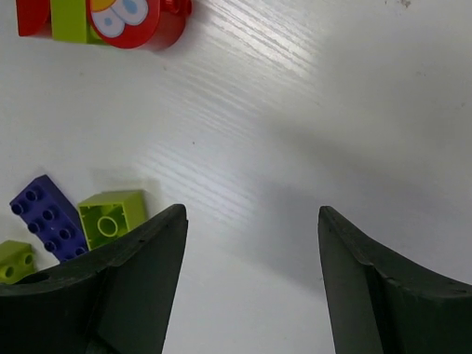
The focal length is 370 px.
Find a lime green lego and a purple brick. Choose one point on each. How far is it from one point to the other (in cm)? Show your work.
Lime green lego: at (9, 262), depth ~ 24.2 cm
Purple brick: at (50, 216), depth ~ 23.5 cm
Difference across the image ~ 4.5 cm
Depth difference = 24.2 - 23.5 = 0.7 cm
Straight-line distance = sqrt(difference across the image**2 + depth difference**2) = sqrt(4.5**2 + 0.7**2) = 4.6 cm
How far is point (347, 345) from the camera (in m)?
0.095
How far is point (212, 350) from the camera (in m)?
0.254
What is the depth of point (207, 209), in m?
0.225
